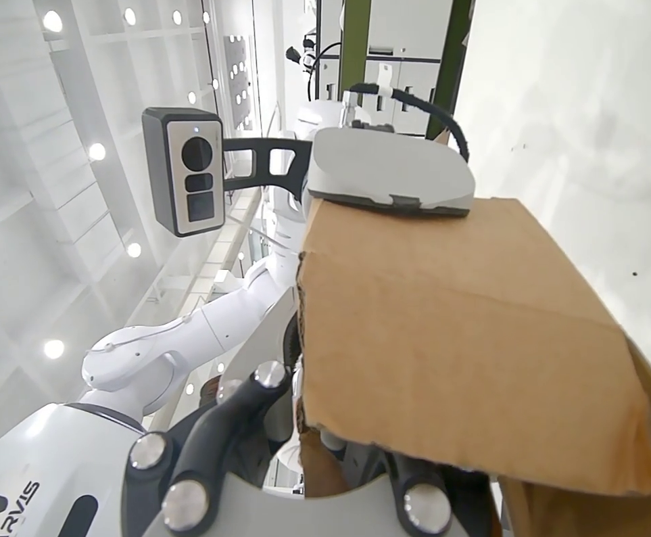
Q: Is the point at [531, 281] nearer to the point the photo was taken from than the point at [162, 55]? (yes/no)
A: Yes
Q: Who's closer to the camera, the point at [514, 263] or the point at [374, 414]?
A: The point at [374, 414]
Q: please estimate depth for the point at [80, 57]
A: Roughly 354.4 centimeters
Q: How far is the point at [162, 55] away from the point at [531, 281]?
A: Roughly 613.7 centimeters
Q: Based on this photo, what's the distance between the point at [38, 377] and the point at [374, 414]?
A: Roughly 475.8 centimeters
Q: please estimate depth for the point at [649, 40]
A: Roughly 18.0 centimeters
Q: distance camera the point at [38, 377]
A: Roughly 335.7 centimeters
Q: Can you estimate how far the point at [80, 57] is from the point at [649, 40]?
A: Roughly 505.5 centimeters
